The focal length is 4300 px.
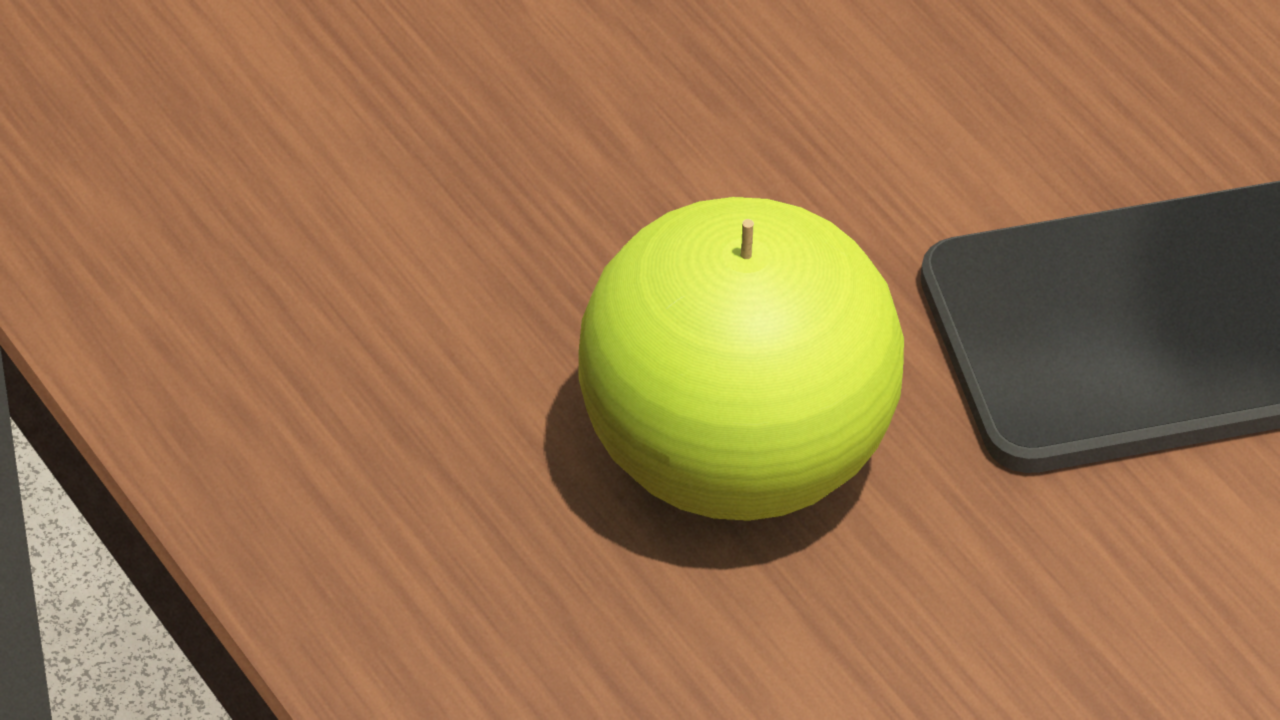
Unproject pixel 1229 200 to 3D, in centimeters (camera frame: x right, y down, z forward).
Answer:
(14.1, -3.8, 103.1)

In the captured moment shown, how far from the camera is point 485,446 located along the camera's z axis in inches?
38.82

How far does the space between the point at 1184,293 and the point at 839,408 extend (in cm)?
11.8

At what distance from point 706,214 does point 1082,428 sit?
4.11 inches

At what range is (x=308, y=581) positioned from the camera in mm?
959

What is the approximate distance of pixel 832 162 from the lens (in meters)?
1.05

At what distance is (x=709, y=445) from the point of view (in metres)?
0.93

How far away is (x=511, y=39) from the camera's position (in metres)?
1.07

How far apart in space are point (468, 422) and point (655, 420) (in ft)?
0.24

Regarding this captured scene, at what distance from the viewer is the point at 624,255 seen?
95.0cm

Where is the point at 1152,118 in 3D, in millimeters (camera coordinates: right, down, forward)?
(126, -60, 1061)

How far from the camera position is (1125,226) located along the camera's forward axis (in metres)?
1.02

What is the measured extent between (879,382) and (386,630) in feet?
0.40

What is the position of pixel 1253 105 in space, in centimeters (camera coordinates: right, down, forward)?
(15.2, -6.3, 106.5)

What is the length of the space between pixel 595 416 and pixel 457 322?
0.07m

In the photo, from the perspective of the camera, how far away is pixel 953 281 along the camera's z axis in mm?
1012

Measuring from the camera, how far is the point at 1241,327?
3.293ft

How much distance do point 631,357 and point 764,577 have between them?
6.4 cm
